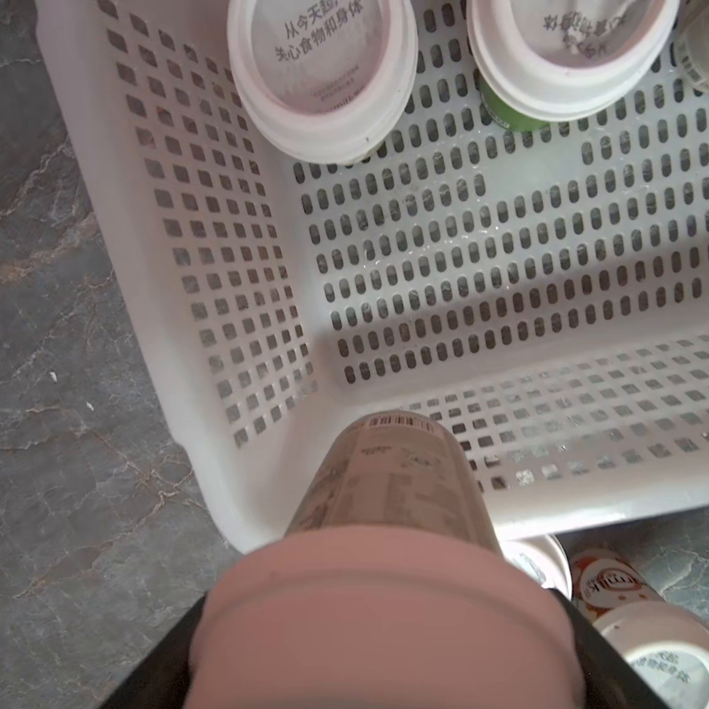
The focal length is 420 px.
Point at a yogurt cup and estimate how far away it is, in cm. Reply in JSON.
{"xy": [323, 61], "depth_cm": 16.1}
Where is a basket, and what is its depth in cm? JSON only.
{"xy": [669, 295], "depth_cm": 23.5}
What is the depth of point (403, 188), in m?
0.232
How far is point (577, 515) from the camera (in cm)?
15.8
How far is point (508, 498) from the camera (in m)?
0.164
